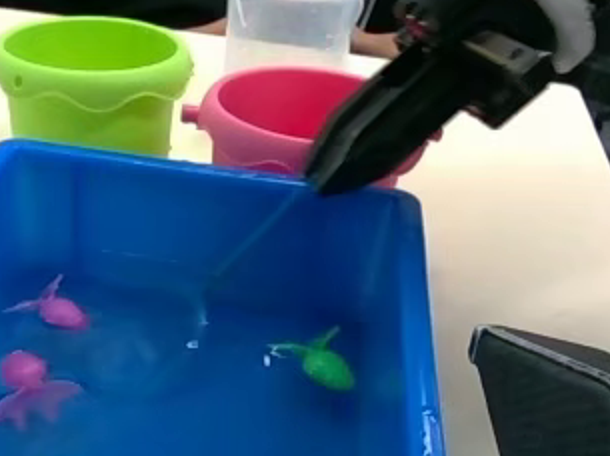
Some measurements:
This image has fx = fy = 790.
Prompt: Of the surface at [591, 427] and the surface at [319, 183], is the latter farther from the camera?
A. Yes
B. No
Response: A. Yes

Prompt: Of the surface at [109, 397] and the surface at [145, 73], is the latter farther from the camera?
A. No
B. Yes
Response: B. Yes

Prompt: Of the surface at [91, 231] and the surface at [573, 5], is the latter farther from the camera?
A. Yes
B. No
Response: B. No

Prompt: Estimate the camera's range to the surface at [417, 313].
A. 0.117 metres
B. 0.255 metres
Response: B. 0.255 metres

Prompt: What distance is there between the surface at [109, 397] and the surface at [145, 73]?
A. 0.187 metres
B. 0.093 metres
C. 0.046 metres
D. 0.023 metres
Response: A. 0.187 metres

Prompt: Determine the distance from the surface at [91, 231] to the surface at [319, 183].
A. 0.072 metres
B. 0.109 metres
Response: B. 0.109 metres

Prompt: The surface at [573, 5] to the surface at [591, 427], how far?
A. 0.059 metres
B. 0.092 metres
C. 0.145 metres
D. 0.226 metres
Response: D. 0.226 metres

